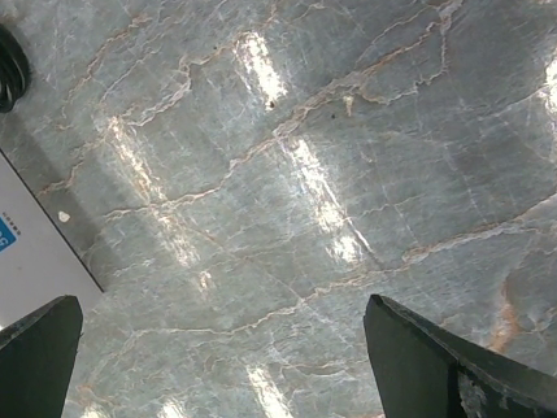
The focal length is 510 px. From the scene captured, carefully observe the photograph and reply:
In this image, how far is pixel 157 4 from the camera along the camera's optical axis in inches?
7.51

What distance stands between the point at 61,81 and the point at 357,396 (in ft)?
0.660

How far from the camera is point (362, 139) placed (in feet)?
0.624

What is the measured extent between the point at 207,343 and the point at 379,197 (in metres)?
0.124

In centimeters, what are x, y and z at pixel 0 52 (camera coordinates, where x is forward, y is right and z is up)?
(21.0, -11.9, 6.7)

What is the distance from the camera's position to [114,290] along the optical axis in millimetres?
267

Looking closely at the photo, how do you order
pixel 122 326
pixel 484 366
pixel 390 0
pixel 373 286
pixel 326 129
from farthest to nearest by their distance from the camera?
1. pixel 122 326
2. pixel 373 286
3. pixel 326 129
4. pixel 390 0
5. pixel 484 366

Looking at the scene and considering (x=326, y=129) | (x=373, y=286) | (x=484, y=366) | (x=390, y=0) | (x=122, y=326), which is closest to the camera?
(x=484, y=366)

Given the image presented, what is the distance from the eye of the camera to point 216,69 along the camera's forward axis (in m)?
0.195

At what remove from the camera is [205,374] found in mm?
274

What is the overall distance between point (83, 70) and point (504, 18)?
159 millimetres

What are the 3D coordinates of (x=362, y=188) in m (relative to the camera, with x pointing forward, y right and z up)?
(0.199, 0.032, 0.007)

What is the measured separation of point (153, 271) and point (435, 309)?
0.133 m

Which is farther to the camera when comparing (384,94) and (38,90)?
(38,90)

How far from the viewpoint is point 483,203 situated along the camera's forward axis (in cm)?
18.7

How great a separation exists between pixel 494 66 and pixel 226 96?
0.304ft

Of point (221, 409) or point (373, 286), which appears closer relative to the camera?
point (373, 286)

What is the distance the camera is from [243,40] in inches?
7.38

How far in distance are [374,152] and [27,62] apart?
6.12 inches

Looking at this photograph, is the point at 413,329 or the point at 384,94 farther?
the point at 384,94

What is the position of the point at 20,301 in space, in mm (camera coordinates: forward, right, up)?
(225, -121, -43)

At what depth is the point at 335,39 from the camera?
178mm

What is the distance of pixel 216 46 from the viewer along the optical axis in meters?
0.191
